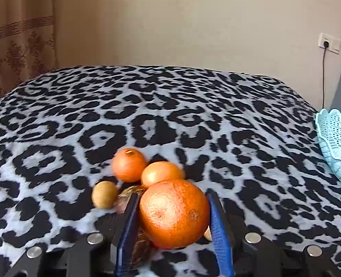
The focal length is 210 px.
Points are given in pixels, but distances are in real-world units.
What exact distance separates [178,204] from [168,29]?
1.014 metres

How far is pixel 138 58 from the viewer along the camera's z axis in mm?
1024

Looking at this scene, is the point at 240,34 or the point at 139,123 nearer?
the point at 139,123

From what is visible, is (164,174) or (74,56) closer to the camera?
(164,174)

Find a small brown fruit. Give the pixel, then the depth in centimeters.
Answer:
(104,194), 19.2 centimeters

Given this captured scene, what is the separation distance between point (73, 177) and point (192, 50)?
93.7 cm

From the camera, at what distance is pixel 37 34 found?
2.792ft

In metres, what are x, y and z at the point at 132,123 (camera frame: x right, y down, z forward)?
(-0.058, -0.024, 0.317)

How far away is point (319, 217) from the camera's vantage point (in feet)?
0.659

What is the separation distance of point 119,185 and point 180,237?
147 millimetres

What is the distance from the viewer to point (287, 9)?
0.828 meters

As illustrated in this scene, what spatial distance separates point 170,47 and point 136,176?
2.999ft

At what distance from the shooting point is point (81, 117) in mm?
322

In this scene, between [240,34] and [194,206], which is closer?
[194,206]

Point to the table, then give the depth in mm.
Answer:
[176, 110], 361 mm

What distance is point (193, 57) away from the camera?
101.4cm

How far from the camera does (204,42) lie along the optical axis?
0.969 m

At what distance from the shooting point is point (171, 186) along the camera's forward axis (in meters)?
0.109

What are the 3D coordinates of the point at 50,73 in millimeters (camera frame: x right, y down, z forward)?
(-313, -171, 465)
